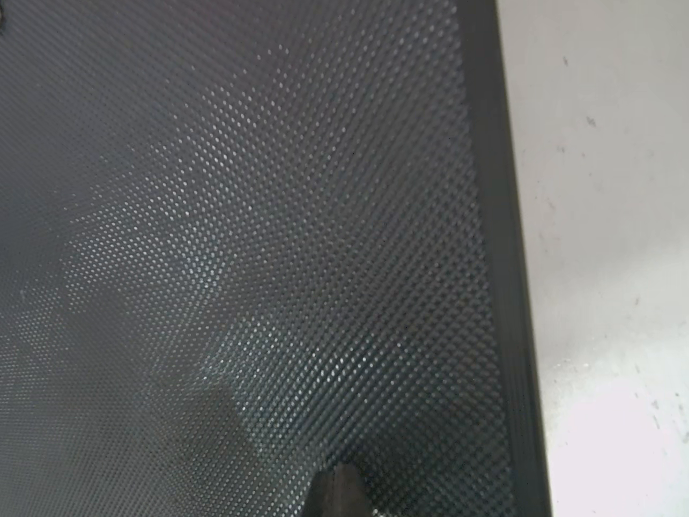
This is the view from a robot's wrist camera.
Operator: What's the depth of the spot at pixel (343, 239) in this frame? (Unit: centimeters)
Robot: 8.8 centimeters, roughly.
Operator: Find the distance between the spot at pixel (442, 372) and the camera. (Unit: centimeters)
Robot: Roughly 8.6 centimeters.
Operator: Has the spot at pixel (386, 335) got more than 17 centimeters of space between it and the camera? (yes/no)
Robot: No.
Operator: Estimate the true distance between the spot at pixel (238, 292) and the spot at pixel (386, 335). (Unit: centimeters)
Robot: Roughly 4.1 centimeters.
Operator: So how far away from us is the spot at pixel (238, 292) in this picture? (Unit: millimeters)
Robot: Approximately 97 millimeters.
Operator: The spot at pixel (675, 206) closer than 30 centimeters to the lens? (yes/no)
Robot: Yes.
